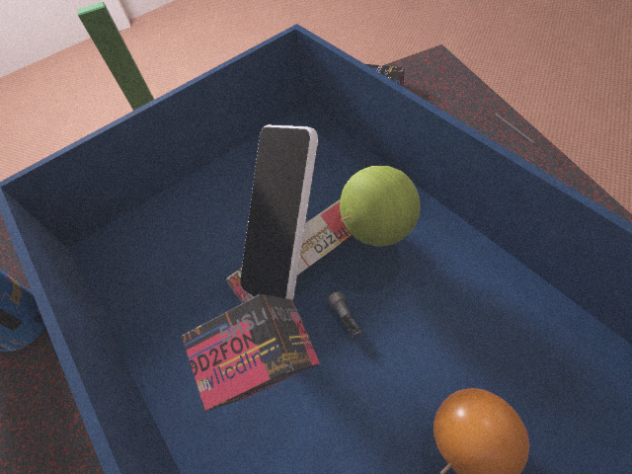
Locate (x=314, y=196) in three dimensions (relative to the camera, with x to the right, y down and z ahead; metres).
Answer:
(-0.002, -0.051, 0.535)

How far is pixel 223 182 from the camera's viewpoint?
56.9cm

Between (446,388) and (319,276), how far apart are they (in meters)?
0.17

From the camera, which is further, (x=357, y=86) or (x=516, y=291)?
(x=357, y=86)

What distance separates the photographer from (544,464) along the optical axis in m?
0.34

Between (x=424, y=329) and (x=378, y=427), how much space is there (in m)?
0.10

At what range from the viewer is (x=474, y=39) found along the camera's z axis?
2182 millimetres

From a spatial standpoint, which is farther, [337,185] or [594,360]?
[337,185]

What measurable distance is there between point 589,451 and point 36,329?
1.775ft

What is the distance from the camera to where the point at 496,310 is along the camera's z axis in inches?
16.60

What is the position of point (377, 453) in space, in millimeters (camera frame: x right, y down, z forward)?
(53, 184, 363)

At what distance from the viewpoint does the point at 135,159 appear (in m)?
0.52

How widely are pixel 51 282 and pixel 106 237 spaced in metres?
0.16

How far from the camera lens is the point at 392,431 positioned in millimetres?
372

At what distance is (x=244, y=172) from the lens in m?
0.57

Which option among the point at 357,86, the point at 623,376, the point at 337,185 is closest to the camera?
the point at 623,376

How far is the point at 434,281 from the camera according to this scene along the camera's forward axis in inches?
17.62

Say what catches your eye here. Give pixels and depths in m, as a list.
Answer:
- bolt [344, 313]: 0.424 m
- box [248, 350]: 0.291 m
- phone [278, 210]: 0.367 m
